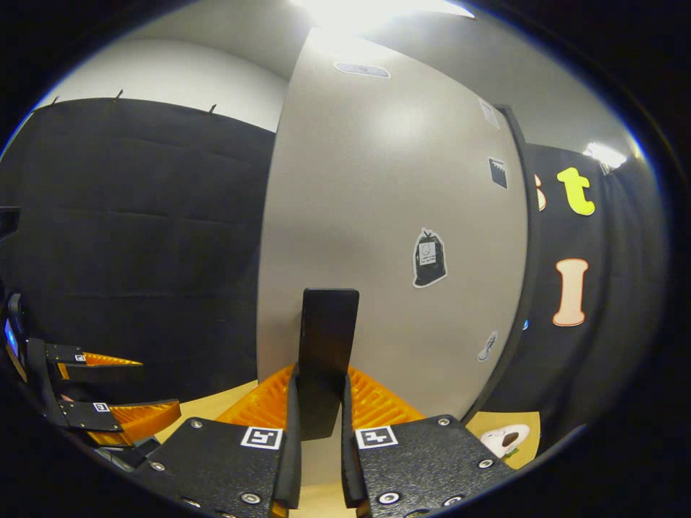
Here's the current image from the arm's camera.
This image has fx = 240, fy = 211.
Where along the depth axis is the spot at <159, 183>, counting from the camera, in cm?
The camera is 55.7 centimetres from the spot at <159, 183>.
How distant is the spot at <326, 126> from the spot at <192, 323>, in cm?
About 84.5 centimetres, straight-line.
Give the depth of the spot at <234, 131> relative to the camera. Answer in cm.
79.5 centimetres, roughly.
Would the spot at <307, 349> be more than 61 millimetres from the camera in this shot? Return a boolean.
True
